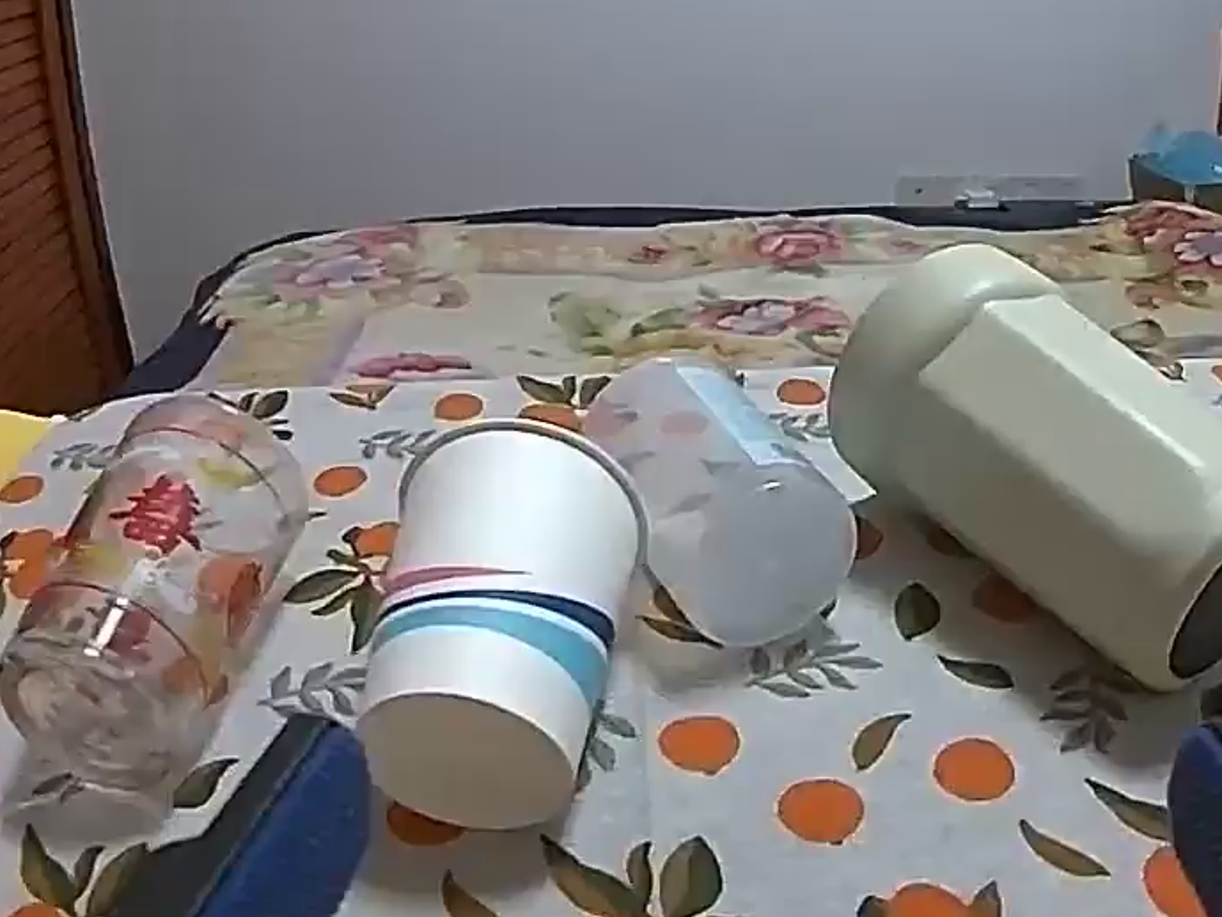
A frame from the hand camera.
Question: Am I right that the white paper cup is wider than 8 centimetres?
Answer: Nope

